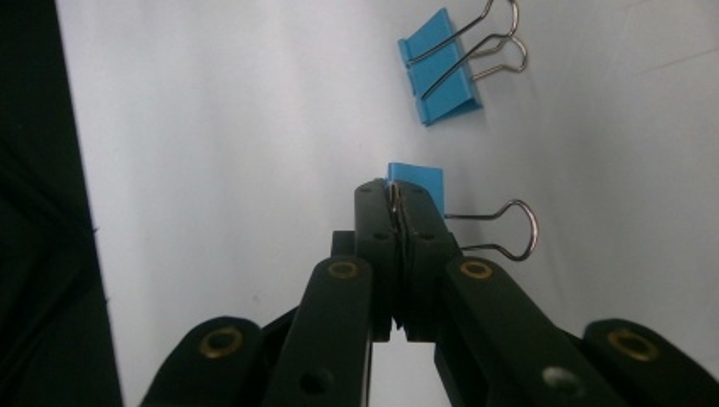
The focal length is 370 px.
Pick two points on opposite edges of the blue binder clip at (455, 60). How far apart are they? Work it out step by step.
True size ≈ 5.4 cm
Endpoints: (409, 74), (521, 41)
Apparent size = √((521 - 409)² + (74 - 41)²) = 117 px
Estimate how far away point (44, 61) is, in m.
0.275
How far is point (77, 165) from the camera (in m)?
0.279
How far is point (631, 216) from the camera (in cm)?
15.5
